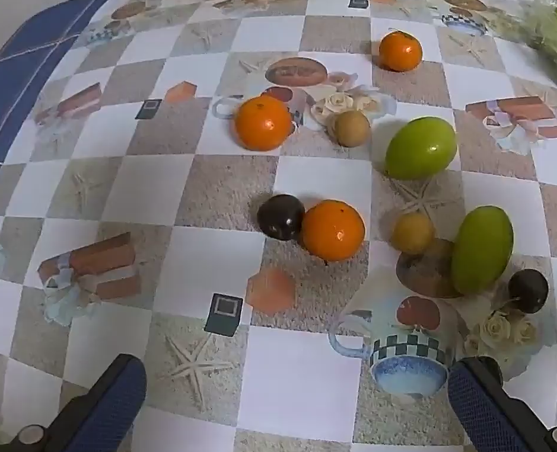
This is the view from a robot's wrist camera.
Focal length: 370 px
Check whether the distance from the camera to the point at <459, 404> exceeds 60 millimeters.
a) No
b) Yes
b
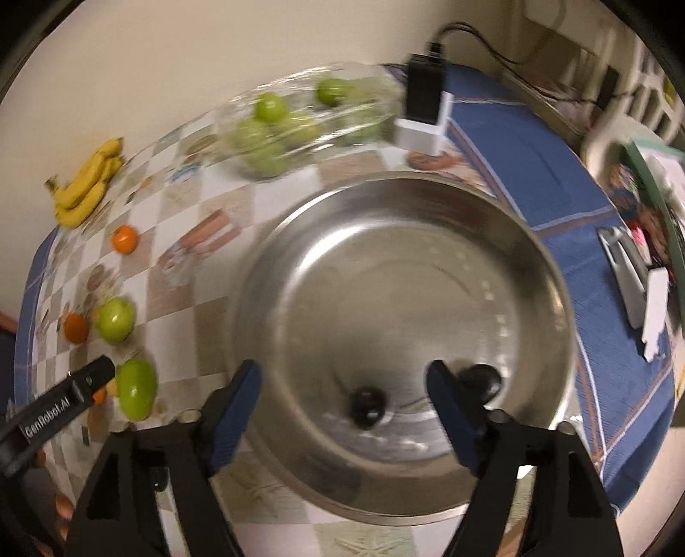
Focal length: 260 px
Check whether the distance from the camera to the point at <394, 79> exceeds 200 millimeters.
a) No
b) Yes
b
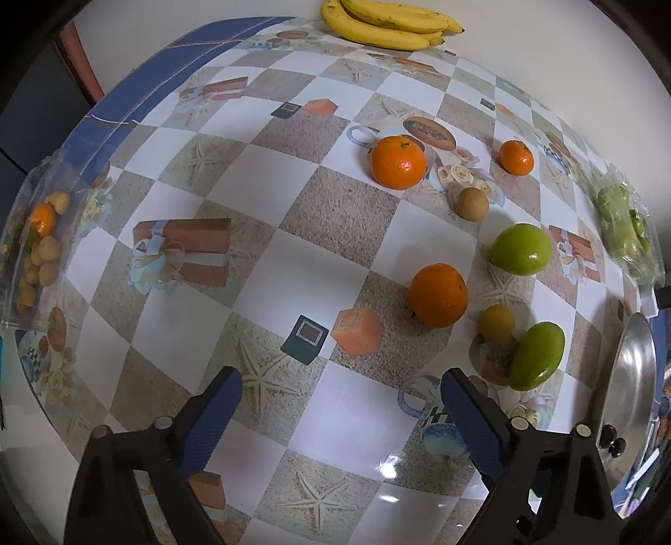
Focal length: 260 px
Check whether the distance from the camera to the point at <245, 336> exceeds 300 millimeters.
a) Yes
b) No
b
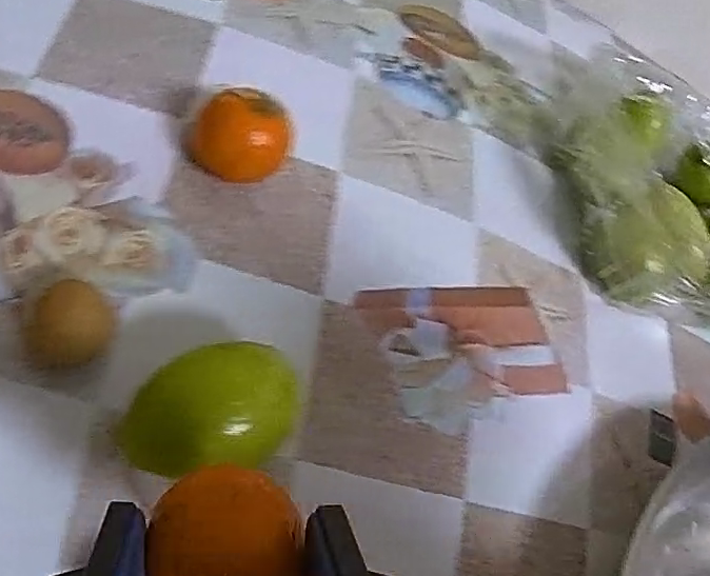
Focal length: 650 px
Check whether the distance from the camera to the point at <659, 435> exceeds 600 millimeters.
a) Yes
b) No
b
